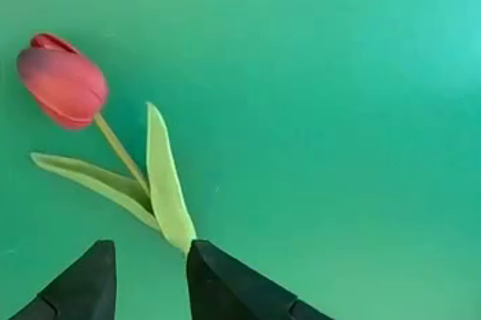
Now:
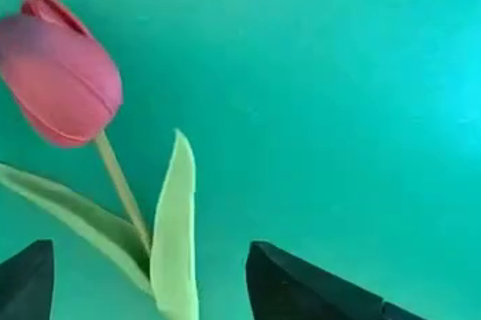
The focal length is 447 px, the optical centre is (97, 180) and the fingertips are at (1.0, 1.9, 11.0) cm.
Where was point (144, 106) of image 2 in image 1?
[124, 90]
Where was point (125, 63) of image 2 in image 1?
[107, 65]
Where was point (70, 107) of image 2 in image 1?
[75, 101]
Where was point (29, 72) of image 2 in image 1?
[44, 82]
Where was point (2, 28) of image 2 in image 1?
[21, 57]
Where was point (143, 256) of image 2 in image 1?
[146, 199]
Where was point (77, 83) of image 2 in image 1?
[76, 84]
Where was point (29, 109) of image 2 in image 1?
[48, 105]
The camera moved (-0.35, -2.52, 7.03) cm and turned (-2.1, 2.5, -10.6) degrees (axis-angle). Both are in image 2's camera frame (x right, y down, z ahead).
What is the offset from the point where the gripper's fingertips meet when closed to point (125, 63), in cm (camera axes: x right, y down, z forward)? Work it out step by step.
In image 1: (107, 65)
Lens distortion: small
With the camera's turn undone = (107, 65) rotated by (2.1, -2.5, 10.6) degrees = (110, 50)
Disparity in x = 110 - 125 = -15 px
Pixels from centre = 110 - 97 = 13 px
Depth = (focal length * move right - pixels from centre * move ahead) / disparity = (447 * (-0.35) - 13 * 7.03) / (-15) = (-156.45 - 91.39) / (-15) = -247.84 / (-15) = 16.5 cm
Right of the camera = (x - centre x) * depth / focal length = (125 - 97) * 16.5 / 447 = 1.0 cm
Down from the camera = (y - centre y) * depth / focal length = (63 - 180) * 16.5 / 447 = -4.3 cm
From the fingertips = (right, down, depth) - fingertips = (1.0, -4.3, 16.5) - (1.0, 1.9, 11.0) = (0.0, -6.2, 5.5) cm
Would the fingertips close on that exact spot? no
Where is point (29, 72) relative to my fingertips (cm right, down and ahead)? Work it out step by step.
In image 1: (44, 82)
Lens distortion: small
With the camera's turn undone = (44, 82) rotated by (2.1, -2.5, 10.6) degrees = (44, 54)
Disparity in y = 54 - 72 = -18 px
Pixels from centre = 54 - 180 = -126 px
Depth = (focal length * move down - pixels from centre * move ahead) / disparity = (447 * (-2.52) - (-126) * 7.03) / (-18) = (-1126.44 - (-885.78)) / (-18) = -240.66 / (-18) = 13.4 cm
Right of the camera = (x - centre x) * depth / focal length = (29 - 97) * 13.4 / 447 = -2.0 cm
Down from the camera = (y - centre y) * depth / focal length = (72 - 180) * 13.4 / 447 = -3.2 cm
From the fingertips = (right, down, depth) - fingertips = (-2.0, -3.2, 13.4) - (1.0, 1.9, 11.0) = (-3.0, -5.1, 2.4) cm
Would the fingertips close on that exact spot? no
